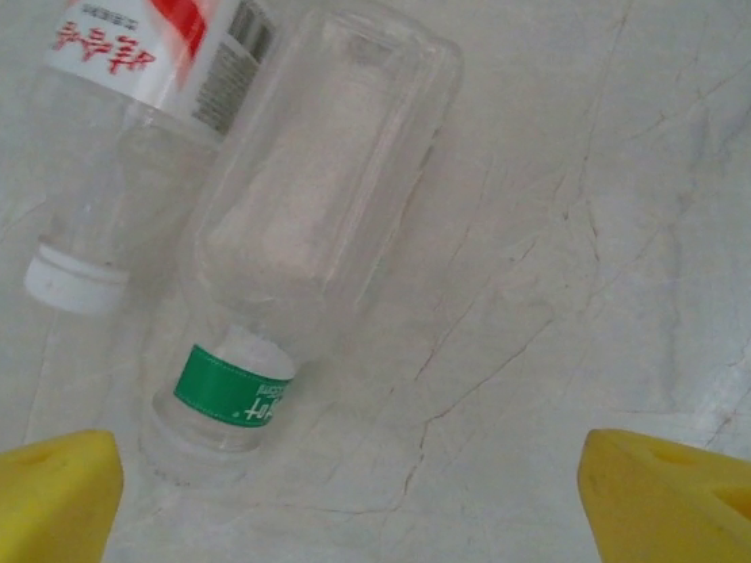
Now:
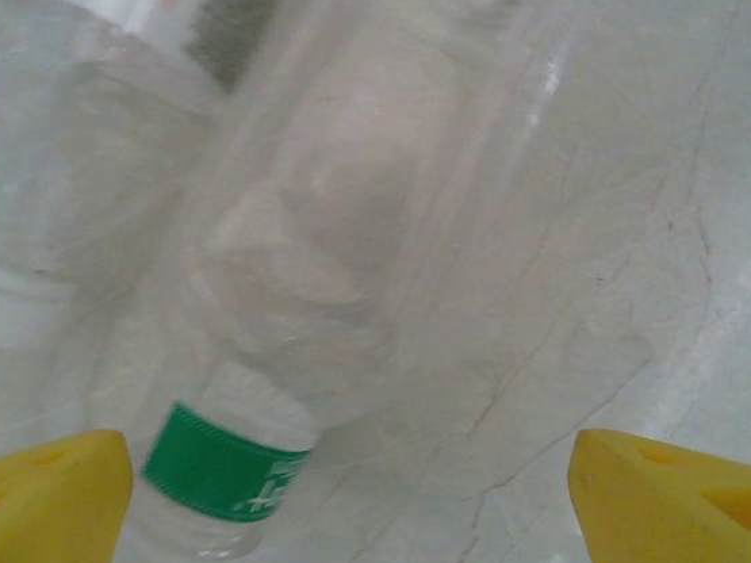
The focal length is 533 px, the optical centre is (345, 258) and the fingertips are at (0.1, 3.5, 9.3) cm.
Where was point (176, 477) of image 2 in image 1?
[196, 394]
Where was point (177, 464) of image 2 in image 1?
[196, 386]
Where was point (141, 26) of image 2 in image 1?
[164, 103]
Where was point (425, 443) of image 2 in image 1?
[383, 385]
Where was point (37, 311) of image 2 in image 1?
[107, 290]
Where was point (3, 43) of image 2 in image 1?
[81, 120]
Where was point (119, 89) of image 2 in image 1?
[154, 144]
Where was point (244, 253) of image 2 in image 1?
[232, 246]
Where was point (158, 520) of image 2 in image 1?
[187, 423]
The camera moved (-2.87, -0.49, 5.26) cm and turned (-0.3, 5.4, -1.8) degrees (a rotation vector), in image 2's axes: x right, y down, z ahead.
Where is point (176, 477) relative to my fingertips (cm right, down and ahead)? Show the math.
Match in image 1: (196, 394)
Lens distortion: small
Without the rotation = (196, 394) rotated by (0.3, -5.4, 1.8) degrees = (136, 390)
Disparity in y = 390 - 477 = -87 px
Pixels from centre = 390 - 258 = 132 px
Depth = (focal length * move down - pixels from centre * move ahead) / disparity = (533 * (-0.49) - 132 * 5.26) / (-87) = (-261.17 - 694.32) / (-87) = -955.49 / (-87) = 11.0 cm
Right of the camera = (x - centre x) * depth / focal length = (176 - 345) * 11.0 / 533 = -3.5 cm
Down from the camera = (y - centre y) * depth / focal length = (477 - 258) * 11.0 / 533 = 4.5 cm
From the fingertips = (right, down, depth) - fingertips = (-3.5, 4.5, 11.0) - (0.1, 3.5, 9.3) = (-3.6, 1.0, 1.7) cm
Between the fingers? maybe
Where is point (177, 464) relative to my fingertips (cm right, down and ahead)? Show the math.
Match in image 1: (196, 386)
Lens distortion: small
Without the rotation = (196, 386) rotated by (0.3, -5.4, 1.8) degrees = (136, 381)
Disparity in y = 381 - 464 = -83 px
Pixels from centre = 381 - 258 = 123 px
Depth = (focal length * move down - pixels from centre * move ahead) / disparity = (533 * (-0.49) - 123 * 5.26) / (-83) = (-261.17 - 646.98) / (-83) = -908.15 / (-83) = 10.9 cm
Right of the camera = (x - centre x) * depth / focal length = (177 - 345) * 10.9 / 533 = -3.4 cm
Down from the camera = (y - centre y) * depth / focal length = (464 - 258) * 10.9 / 533 = 4.2 cm
From the fingertips = (right, down, depth) - fingertips = (-3.4, 4.2, 10.9) - (0.1, 3.5, 9.3) = (-3.5, 0.7, 1.6) cm
Between the fingers? maybe
